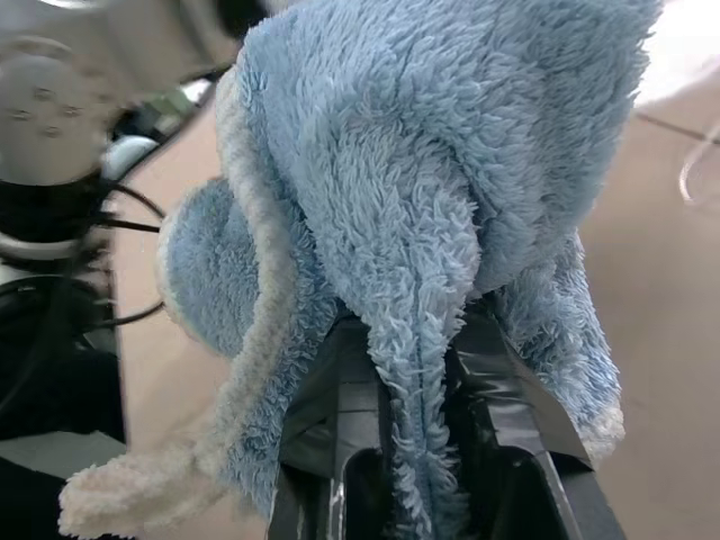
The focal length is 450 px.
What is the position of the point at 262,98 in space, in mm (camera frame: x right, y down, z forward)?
(-17, -33, 85)

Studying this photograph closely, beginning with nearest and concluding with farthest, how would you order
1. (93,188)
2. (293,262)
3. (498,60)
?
(498,60) < (293,262) < (93,188)

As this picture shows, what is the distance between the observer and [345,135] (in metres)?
0.069

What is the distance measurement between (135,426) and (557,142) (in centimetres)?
33.1

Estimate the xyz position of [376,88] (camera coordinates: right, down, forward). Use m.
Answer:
(0.003, -0.027, 0.065)

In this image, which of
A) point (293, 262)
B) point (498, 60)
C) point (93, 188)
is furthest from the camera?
point (93, 188)

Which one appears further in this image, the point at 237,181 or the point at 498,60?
the point at 237,181

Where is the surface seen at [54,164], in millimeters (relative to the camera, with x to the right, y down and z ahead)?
(-136, -49, 199)

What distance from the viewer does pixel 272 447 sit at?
8.4 cm

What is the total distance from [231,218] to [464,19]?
0.069 meters

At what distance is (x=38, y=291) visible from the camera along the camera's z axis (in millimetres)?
265

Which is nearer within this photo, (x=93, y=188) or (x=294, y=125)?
(x=294, y=125)

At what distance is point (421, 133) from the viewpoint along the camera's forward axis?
2.58 inches

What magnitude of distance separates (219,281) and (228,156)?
0.110 ft

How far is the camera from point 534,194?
2.59 inches

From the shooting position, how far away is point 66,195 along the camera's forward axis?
0.222m

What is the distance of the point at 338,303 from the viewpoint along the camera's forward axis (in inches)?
3.18

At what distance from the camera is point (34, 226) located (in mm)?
229

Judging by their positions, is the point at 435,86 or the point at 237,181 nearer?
the point at 435,86

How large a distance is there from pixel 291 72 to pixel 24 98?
149mm

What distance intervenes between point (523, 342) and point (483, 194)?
3.7cm

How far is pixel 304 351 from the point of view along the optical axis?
85 mm

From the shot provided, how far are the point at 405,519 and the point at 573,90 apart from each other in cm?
6.5
